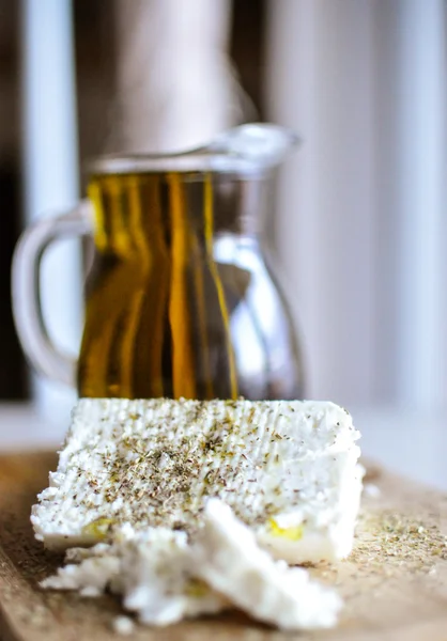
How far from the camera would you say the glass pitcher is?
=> 49.8cm or so.
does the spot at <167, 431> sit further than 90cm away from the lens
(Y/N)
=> N.
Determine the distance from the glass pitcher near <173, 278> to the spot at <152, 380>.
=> It's about 4.1cm.
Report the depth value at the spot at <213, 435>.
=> Depth: 43.7cm.
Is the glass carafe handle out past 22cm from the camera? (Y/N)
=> Y.
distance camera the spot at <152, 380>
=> Approximately 48.9cm.
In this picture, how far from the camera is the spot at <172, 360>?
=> About 48.9cm.
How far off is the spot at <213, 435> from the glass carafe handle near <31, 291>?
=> They're about 14.1cm apart.
